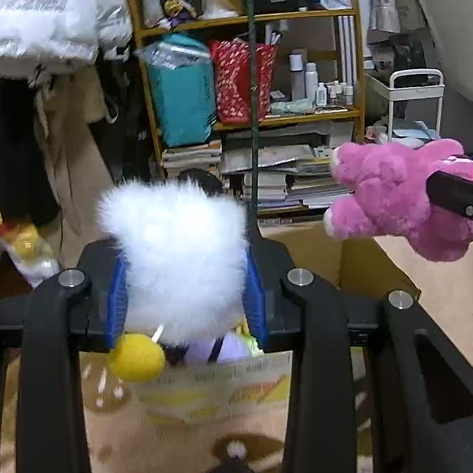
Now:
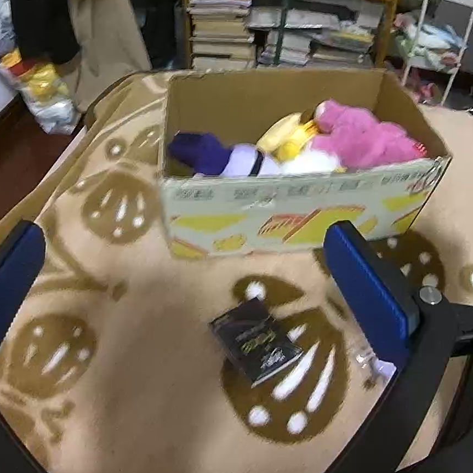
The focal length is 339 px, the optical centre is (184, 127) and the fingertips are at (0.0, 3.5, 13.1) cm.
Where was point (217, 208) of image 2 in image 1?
[182, 389]
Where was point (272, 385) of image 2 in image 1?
out of view
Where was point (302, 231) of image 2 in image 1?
[273, 393]
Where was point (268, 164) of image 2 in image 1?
[226, 346]
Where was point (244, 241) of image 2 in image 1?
[216, 410]
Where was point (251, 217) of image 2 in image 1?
[217, 392]
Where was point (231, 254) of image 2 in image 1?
[207, 420]
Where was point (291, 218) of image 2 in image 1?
[259, 386]
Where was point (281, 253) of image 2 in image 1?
[259, 412]
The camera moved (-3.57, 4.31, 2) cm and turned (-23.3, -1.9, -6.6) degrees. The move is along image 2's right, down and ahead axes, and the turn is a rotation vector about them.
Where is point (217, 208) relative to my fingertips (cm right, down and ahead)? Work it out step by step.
In image 1: (182, 389)
Lens distortion: too large to triangulate
Depth by eye ≈ 23.7 cm
Right of the camera ≈ 2.4 cm
Down from the camera ≈ 5.8 cm
Offset = (right, down, depth) - fingertips = (2.4, 5.8, 23.7) - (0.0, 3.5, 13.1) = (2.4, 2.3, 10.6) cm
Would the fingertips close on that exact spot? no
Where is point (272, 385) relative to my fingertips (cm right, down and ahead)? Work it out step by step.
In image 1: out of view, so can't triangulate
Depth by eye ≈ 19.8 cm
Right of the camera ≈ 6.7 cm
Down from the camera ≈ 19.9 cm
Offset = (right, down, depth) - fingertips = (6.7, 19.9, 19.8) - (0.0, 3.5, 13.1) = (6.7, 16.4, 6.7) cm
Would the fingertips close on that exact spot? no
